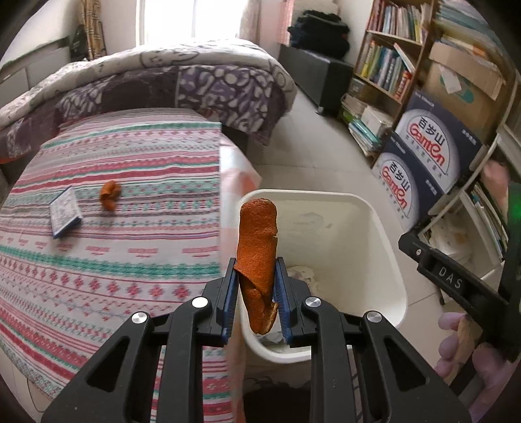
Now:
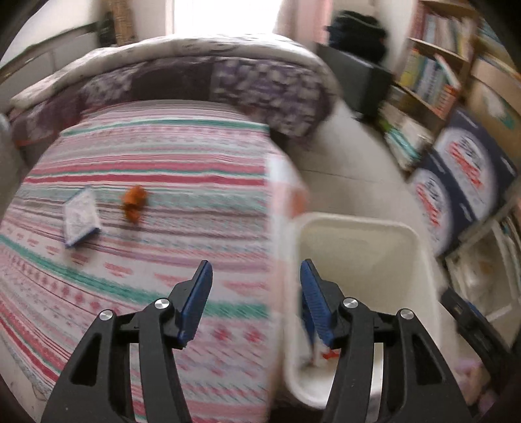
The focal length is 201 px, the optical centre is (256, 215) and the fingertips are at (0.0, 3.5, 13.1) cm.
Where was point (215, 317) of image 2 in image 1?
[176, 278]
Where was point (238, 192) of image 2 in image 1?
[195, 178]
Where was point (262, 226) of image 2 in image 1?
[215, 202]
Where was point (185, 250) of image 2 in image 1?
[152, 227]
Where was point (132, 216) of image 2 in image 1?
[108, 206]
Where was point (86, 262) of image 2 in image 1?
[71, 248]
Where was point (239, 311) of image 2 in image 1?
[196, 271]
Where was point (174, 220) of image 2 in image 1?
[142, 205]
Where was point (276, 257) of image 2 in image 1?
[227, 226]
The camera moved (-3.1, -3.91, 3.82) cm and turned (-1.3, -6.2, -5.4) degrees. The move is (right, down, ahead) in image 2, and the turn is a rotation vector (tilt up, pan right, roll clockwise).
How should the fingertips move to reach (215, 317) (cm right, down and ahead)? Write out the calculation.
In image 1: (176, 278)
Lens distortion: too large to triangulate
Depth ≈ 16.6 cm
Right of the camera ≈ -3.9 cm
Down from the camera ≈ 9.4 cm
From the fingertips = (right, down, depth) - fingertips = (-3.9, 9.4, 16.6) - (0.0, 3.5, 13.1) = (-3.9, 5.9, 3.5) cm
Would closing now pinch that exact spot? no
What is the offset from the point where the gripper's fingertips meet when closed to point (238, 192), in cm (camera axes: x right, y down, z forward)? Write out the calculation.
In image 1: (195, 178)
Lens distortion: too large to triangulate
Depth ≈ 25.2 cm
Right of the camera = (x - centre x) × depth / focal length = (238 - 256) × 25.2 / 201 = -2.3 cm
Down from the camera = (y - centre y) × depth / focal length = (192 - 215) × 25.2 / 201 = -2.9 cm
From the fingertips = (right, down, depth) - fingertips = (-2.3, -2.9, 25.2) - (0.0, 3.5, 13.1) = (-2.3, -6.4, 12.1) cm
Would closing now pinch that exact spot? no
